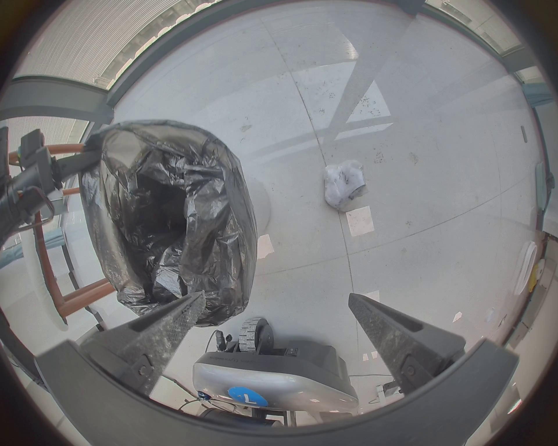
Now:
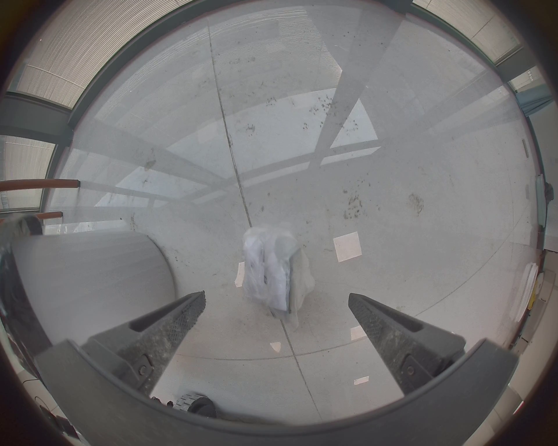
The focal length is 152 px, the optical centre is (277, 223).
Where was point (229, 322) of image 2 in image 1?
[305, 228]
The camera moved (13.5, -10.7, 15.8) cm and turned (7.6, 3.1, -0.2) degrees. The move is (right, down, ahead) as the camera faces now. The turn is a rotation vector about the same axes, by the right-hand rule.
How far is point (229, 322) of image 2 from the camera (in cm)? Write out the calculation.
Match in image 1: (305, 228)
Lens distortion: too large to triangulate
Estimated depth ≈ 22.6 cm
